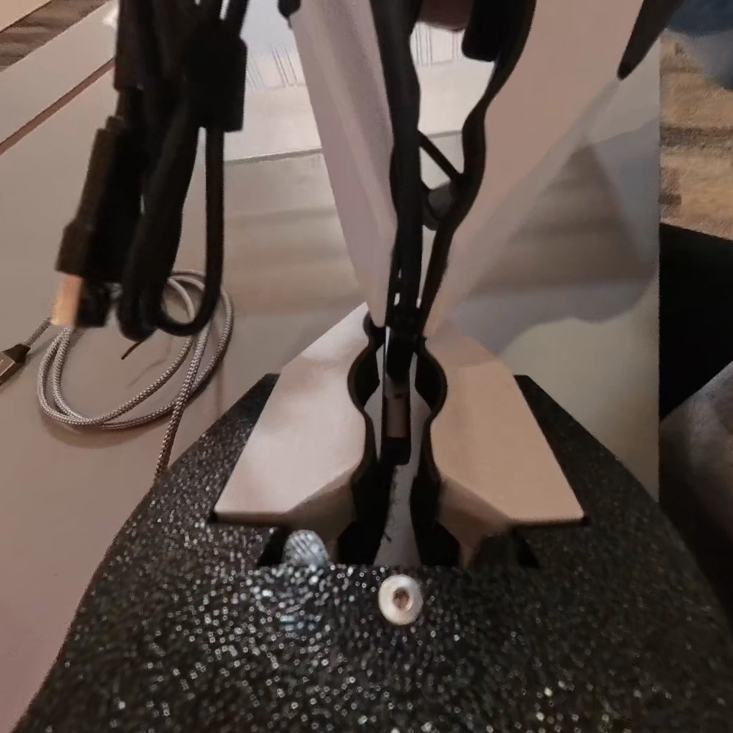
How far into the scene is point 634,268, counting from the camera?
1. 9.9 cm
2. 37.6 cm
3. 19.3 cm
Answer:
3. 19.3 cm
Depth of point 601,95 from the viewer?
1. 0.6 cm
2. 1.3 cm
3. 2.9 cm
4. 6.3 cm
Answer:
4. 6.3 cm
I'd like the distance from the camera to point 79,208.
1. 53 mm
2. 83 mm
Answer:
2. 83 mm
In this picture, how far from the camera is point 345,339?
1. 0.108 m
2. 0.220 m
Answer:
1. 0.108 m
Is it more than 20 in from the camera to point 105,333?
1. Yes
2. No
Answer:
2. No
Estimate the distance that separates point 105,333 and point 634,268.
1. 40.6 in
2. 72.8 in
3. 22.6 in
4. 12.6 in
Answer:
4. 12.6 in
